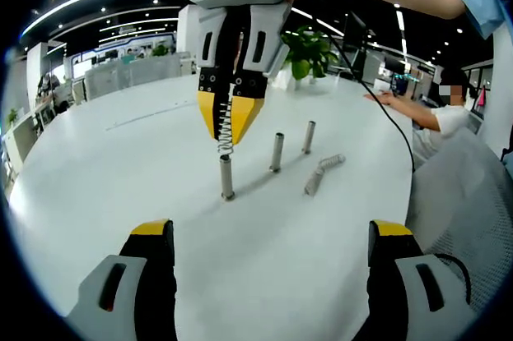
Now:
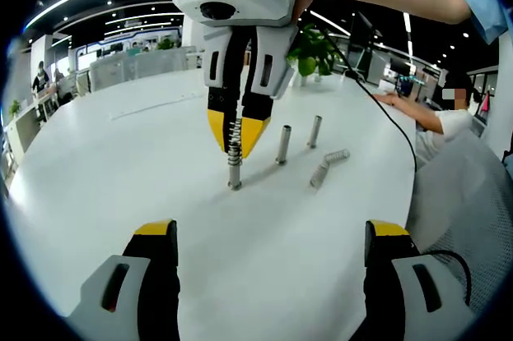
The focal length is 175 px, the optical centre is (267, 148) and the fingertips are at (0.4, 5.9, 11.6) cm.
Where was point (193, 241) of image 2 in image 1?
[189, 250]
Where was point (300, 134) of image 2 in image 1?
[294, 140]
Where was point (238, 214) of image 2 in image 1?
[232, 224]
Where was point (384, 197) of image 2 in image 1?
[382, 200]
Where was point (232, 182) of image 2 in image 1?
[225, 193]
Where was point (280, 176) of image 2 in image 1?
[274, 184]
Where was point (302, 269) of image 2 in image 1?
[300, 275]
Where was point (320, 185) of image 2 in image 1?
[315, 191]
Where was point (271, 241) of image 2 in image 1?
[266, 250]
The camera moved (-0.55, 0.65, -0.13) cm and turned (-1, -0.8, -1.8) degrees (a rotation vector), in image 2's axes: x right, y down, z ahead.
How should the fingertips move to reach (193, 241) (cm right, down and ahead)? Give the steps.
Match in image 1: (189, 250)
Lens distortion: too large to triangulate
Depth ≈ 13.5 cm
Right of the camera ≈ -6.9 cm
Down from the camera ≈ 8.7 cm
From the fingertips = (right, down, depth) - fingertips = (-6.9, 8.7, 13.5) - (0.4, 5.9, 11.6) = (-7.3, 2.8, 1.9) cm
Would the fingertips close on that exact spot? no
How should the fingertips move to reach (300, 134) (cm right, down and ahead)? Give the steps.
Match in image 1: (294, 140)
Lens distortion: small
With the camera's turn undone = (294, 140) rotated by (1, 0.8, 1.8) degrees = (297, 138)
Shift in y = 138 - 134 = 4 px, too small to triangulate
Depth ≈ 34.1 cm
Right of the camera = (x - centre x) × depth / focal length = (300 - 267) × 34.1 / 175 = 6.4 cm
Down from the camera = (y - centre y) × depth / focal length = (134 - 148) × 34.1 / 175 = -2.7 cm
From the fingertips = (right, down, depth) - fingertips = (6.4, -2.7, 34.1) - (0.4, 5.9, 11.6) = (6.0, -8.6, 22.5) cm
Would the fingertips close on that exact spot? no
